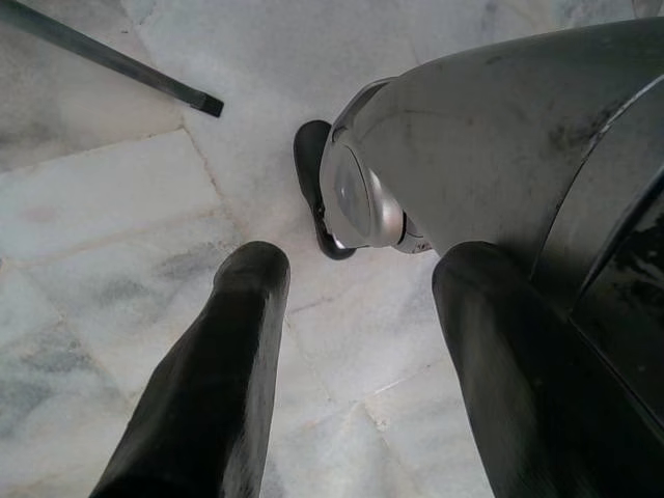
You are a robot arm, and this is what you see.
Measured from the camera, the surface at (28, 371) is 56.9 cm away.
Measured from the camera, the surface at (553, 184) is 8.5 cm away.
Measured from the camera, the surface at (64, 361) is 57.2 cm away.
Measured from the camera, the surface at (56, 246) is 53.2 cm away.
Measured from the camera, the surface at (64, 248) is 53.4 cm away.
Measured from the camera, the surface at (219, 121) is 51.9 cm away.
